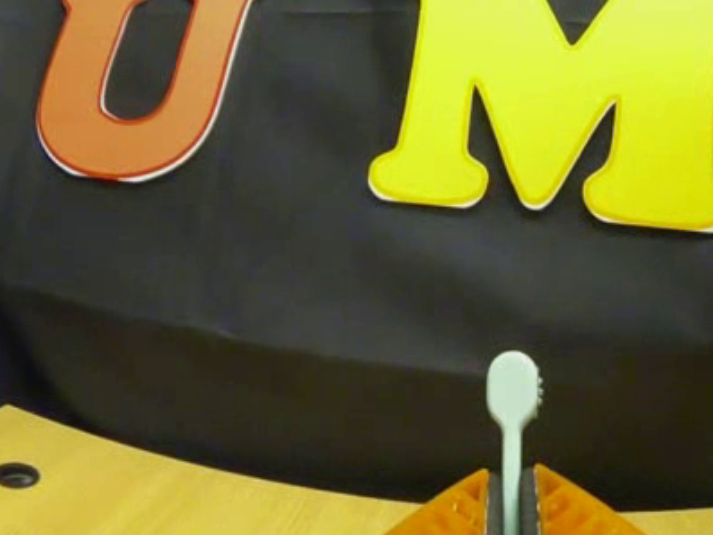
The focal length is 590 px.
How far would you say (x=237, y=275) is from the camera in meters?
0.541

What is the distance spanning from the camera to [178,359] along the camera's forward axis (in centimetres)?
56.4

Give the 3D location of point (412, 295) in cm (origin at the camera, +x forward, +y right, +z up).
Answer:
(51.0, 4.9, -2.8)

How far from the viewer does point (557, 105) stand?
18.23 inches

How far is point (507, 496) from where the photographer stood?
0.126 metres

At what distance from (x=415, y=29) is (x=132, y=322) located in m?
0.429

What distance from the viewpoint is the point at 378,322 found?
51.9 centimetres

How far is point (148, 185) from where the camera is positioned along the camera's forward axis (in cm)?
55.1

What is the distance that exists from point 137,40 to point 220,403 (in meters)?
0.435

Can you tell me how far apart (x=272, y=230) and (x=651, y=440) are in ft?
1.411

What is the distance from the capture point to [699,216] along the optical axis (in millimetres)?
448

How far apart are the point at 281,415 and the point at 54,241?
0.327m

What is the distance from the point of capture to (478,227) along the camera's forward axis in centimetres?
49.2

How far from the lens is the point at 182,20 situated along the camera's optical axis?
0.540m

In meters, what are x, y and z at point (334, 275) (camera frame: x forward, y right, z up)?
(0.522, -0.020, -0.008)

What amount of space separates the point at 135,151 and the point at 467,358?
40.3 cm

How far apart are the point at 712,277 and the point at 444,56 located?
1.118 feet

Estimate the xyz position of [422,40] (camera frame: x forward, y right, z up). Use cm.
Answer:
(48.1, 5.1, 23.2)
